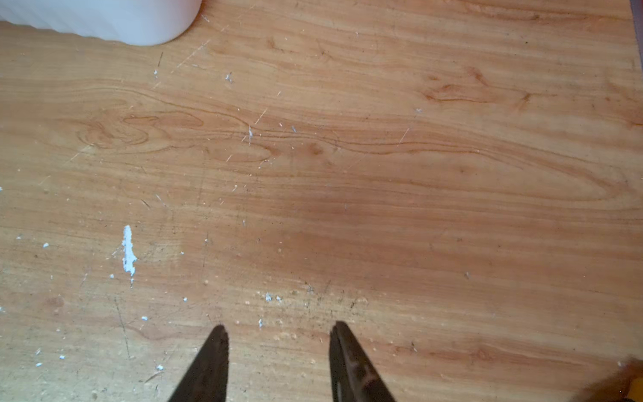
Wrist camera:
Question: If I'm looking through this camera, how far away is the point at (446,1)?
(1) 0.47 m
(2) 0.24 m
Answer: (2)

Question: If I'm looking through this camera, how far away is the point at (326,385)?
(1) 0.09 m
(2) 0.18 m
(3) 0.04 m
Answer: (2)

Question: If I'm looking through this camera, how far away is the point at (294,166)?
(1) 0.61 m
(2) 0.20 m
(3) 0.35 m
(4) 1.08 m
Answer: (2)

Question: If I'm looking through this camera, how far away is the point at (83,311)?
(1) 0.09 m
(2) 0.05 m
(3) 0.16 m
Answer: (3)

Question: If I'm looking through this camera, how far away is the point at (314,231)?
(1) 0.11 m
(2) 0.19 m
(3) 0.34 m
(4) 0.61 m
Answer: (2)

